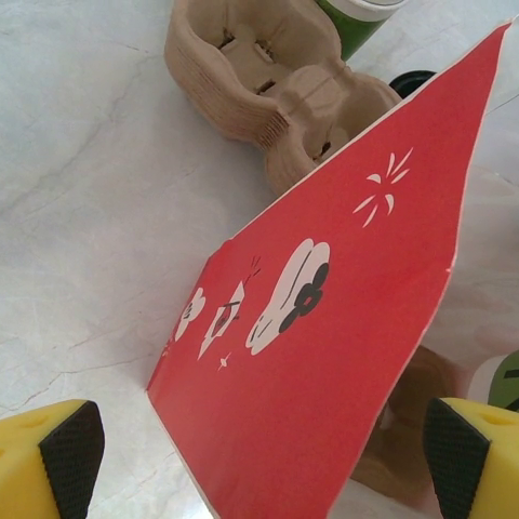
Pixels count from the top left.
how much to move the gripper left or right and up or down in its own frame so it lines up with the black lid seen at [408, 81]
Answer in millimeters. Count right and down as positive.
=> [127, -52]
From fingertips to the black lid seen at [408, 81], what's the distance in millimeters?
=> 350
